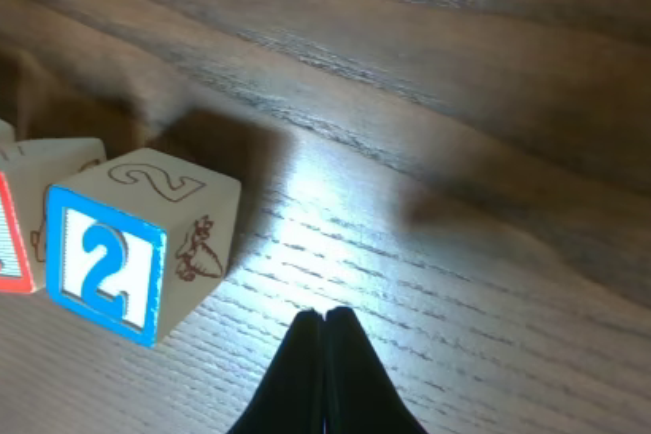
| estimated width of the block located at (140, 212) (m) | 0.04 |
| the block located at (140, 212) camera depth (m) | 0.10 |
